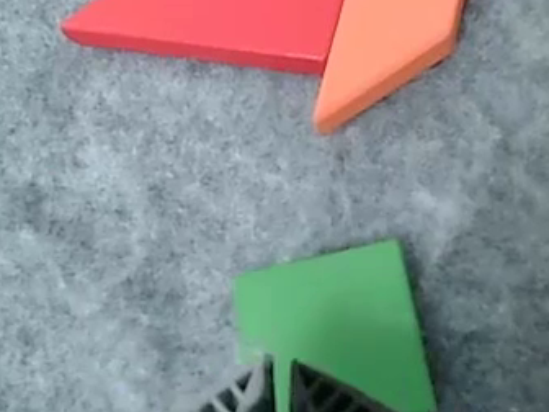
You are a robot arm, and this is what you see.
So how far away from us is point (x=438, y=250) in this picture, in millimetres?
146 millimetres
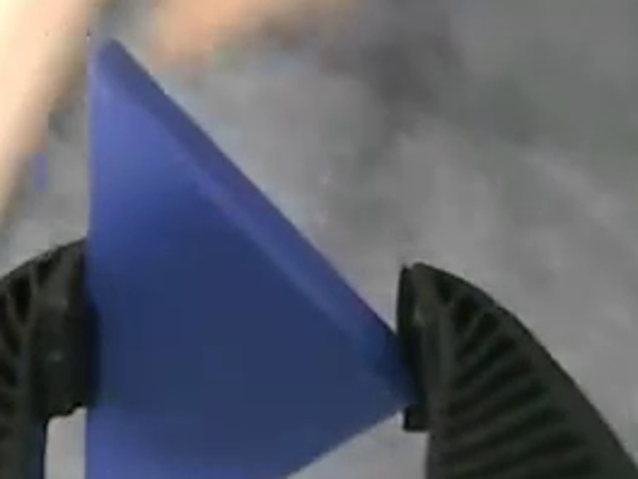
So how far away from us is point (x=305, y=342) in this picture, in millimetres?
109 millimetres
